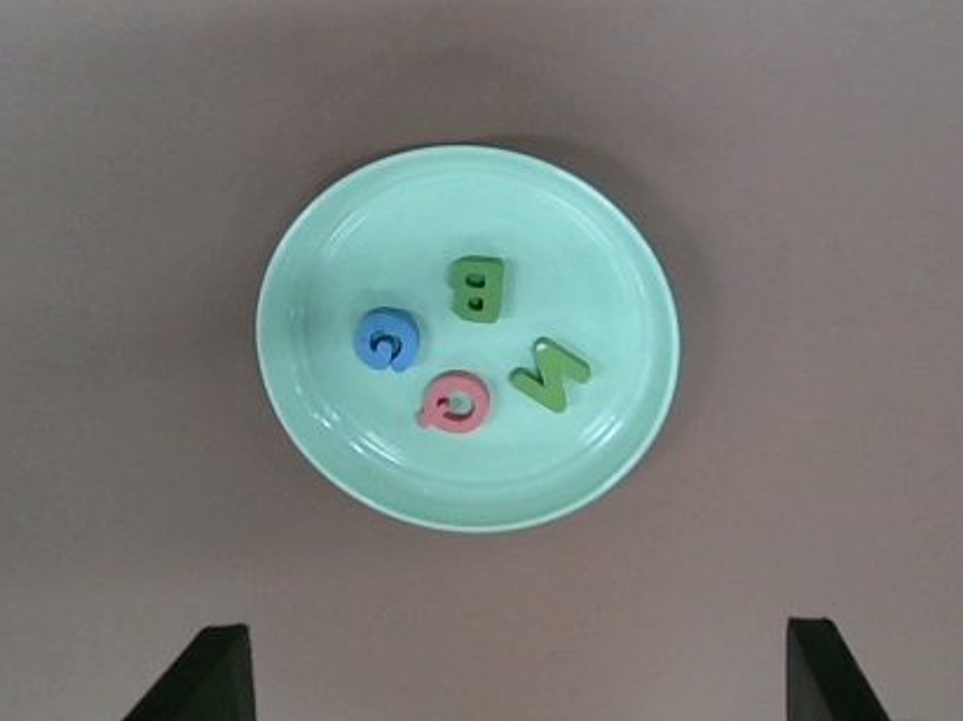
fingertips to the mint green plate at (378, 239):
82 mm left, 61 mm up, 275 mm forward
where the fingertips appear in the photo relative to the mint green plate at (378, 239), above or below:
below
